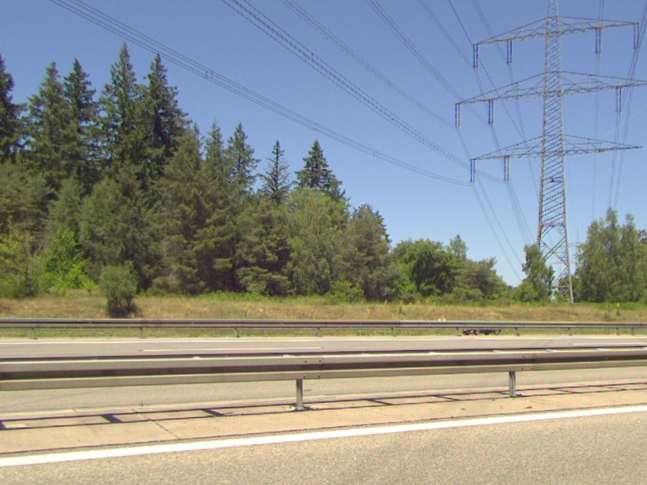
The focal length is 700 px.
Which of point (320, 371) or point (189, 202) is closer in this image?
point (320, 371)

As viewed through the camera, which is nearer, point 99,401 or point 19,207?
point 99,401

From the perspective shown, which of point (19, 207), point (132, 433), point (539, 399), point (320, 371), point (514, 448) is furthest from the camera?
point (19, 207)

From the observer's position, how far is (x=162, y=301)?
65.7 meters

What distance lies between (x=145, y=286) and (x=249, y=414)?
71878 mm

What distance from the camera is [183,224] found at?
261ft

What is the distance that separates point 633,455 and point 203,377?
195 inches

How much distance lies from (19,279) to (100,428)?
6005cm

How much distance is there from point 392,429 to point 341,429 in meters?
0.62

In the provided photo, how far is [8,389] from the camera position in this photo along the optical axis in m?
7.47

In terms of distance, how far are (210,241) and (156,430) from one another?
72.1m

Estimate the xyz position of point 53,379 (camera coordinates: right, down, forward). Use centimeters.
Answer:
(-305, 148, 772)

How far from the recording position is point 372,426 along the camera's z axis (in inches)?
322

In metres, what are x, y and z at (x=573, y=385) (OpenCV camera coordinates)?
(4.67, 2.57, 12.88)

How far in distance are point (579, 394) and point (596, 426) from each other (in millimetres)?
2861

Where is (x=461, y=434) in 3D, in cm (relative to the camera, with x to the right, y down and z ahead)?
(160, 214, 791)

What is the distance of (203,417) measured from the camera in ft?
28.7

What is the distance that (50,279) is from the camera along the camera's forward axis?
66.3 m

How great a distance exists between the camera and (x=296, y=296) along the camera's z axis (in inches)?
3060

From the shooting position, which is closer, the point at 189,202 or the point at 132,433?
the point at 132,433

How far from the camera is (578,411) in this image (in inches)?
379

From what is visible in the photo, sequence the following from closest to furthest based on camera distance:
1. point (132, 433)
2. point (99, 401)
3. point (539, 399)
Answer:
1. point (132, 433)
2. point (99, 401)
3. point (539, 399)

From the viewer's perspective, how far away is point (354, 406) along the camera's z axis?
979 cm
